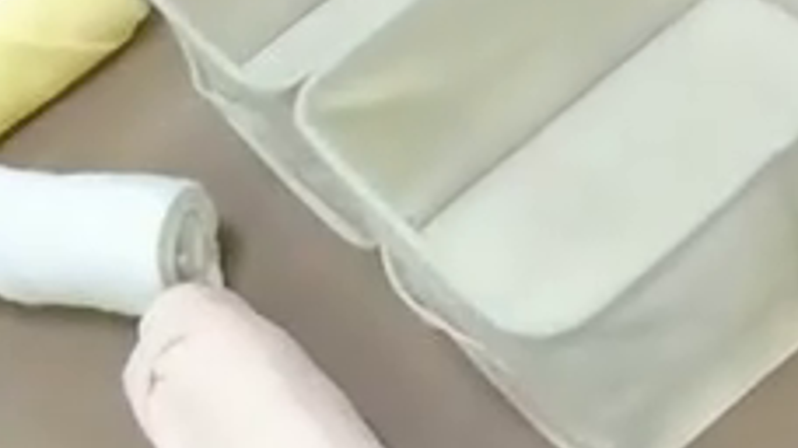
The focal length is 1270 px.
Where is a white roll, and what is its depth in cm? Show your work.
Location: (36, 239)
Edges: (66, 306), (74, 177)
Apparent span = sqrt((74 - 66)**2 + (306 - 177)**2) = 129 px
Real span ~ 7.9 cm
Distance = focal length * real span / apparent span = 1270 * 7.9 / 129 = 77.8 cm
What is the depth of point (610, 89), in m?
0.74
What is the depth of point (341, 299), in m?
0.73
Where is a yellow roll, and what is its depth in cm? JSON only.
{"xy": [15, 57], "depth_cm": 89.3}
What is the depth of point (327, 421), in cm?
60.9
